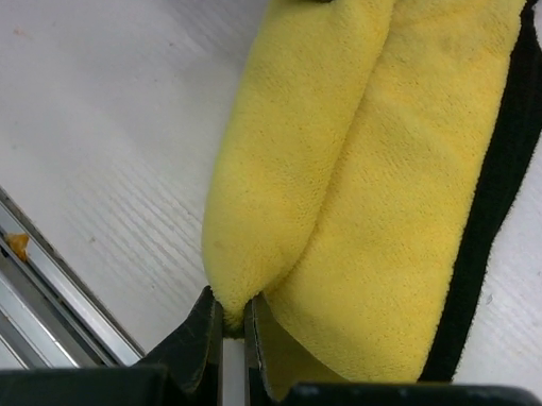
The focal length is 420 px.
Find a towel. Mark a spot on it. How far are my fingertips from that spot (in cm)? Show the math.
Where the fingertips would meet: at (234, 298), depth ≈ 14.9 cm
Towel: at (374, 156), depth ≈ 14.3 cm
Ahead = object depth - fingertip depth = 14.3 - 14.9 = -0.6 cm
Right of the fingertips ≈ 4.8 cm
Down from the fingertips ≈ -4.9 cm
Straight-line distance = sqrt(ahead^2 + right^2 + down^2) = sqrt((-0.6)^2 + 4.8^2 + (-4.9)^2) = 6.9 cm
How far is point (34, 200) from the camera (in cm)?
18.2
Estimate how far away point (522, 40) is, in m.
0.14
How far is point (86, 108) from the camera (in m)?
0.18
